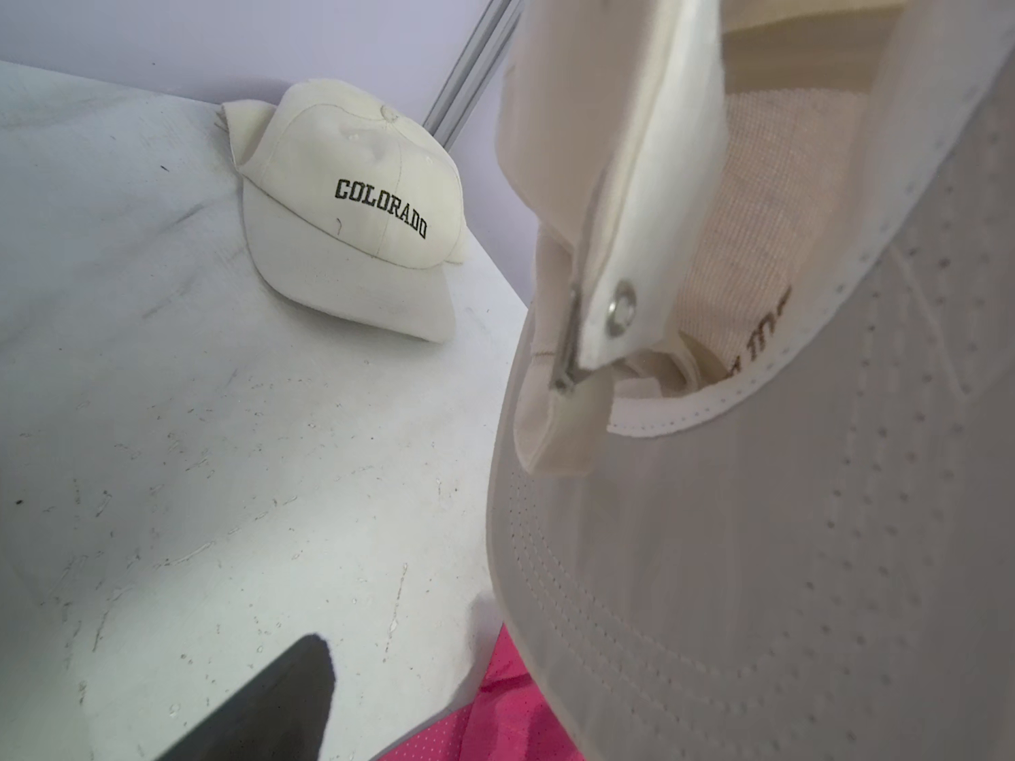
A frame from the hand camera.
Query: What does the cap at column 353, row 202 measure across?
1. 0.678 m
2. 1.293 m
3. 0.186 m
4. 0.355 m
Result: 3. 0.186 m
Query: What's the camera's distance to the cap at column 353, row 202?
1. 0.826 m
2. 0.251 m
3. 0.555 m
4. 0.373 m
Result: 4. 0.373 m
